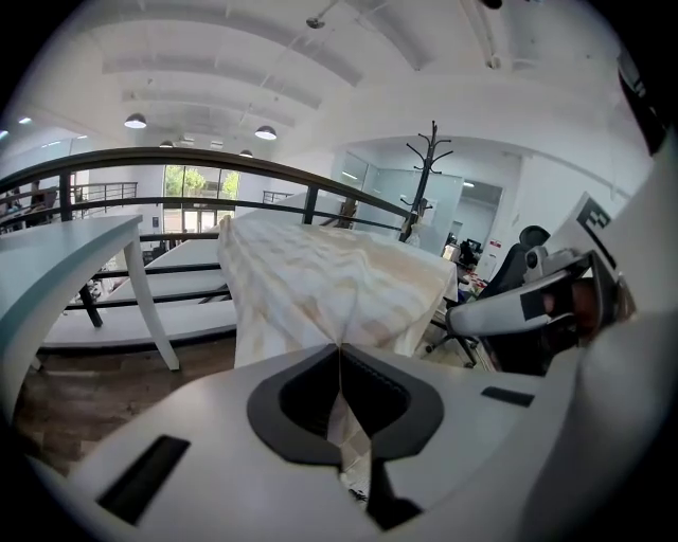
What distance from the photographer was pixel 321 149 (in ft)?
11.23

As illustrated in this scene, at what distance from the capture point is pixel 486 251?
95.78 inches

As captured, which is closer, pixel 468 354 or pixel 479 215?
pixel 468 354

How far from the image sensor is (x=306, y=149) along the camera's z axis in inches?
149.30

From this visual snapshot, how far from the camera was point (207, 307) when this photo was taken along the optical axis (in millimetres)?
901

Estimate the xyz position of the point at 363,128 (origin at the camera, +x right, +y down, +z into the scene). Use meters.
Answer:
(0.490, -2.645, 2.428)

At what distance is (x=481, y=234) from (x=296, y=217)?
6.12 m

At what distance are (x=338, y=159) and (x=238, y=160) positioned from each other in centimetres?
360.7

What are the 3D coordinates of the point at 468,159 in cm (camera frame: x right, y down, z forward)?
(221.8, -186.5, 194.7)

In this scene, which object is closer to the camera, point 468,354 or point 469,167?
point 468,354

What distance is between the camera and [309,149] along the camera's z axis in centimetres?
369.0

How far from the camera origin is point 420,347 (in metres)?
1.18

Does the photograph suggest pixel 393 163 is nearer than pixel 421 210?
No

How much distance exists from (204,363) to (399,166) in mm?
4883

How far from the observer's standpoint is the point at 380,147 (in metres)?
2.73

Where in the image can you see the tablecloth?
(317, 285)

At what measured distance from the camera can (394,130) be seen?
2028 millimetres

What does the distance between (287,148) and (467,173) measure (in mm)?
5190
